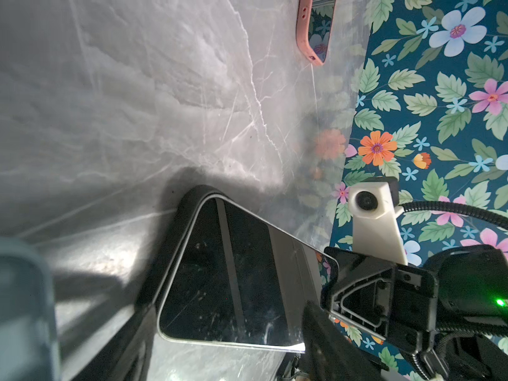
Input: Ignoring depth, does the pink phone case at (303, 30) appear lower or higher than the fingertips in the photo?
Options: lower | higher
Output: higher
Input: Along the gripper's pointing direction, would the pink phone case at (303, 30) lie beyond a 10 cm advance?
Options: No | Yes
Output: Yes
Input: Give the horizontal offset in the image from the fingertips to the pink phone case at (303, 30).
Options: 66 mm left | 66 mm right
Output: 66 mm right
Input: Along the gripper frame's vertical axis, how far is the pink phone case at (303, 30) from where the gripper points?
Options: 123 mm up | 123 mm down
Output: 123 mm up
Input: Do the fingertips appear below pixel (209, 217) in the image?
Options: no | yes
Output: yes
